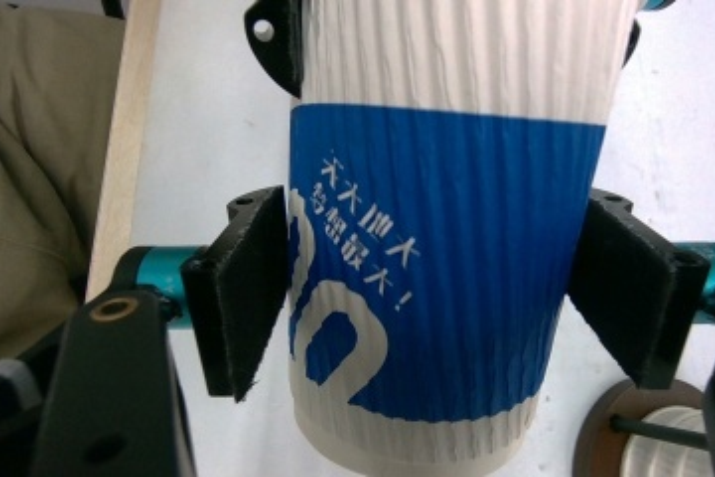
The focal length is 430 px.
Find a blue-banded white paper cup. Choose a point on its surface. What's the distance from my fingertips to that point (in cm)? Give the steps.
Where the fingertips would meet: at (423, 262), depth ≈ 11.2 cm
Blue-banded white paper cup: at (451, 112), depth ≈ 6.4 cm
Ahead = object depth - fingertip depth = 6.4 - 11.2 = -4.8 cm
Right of the fingertips ≈ 0.0 cm
Down from the fingertips ≈ -2.5 cm
Distance = √(ahead² + right² + down²) = √((-4.8)² + 0.0² + (-2.5)²) = 5.4 cm
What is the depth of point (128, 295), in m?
0.069
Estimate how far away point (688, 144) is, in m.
0.294
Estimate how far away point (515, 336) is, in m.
0.083
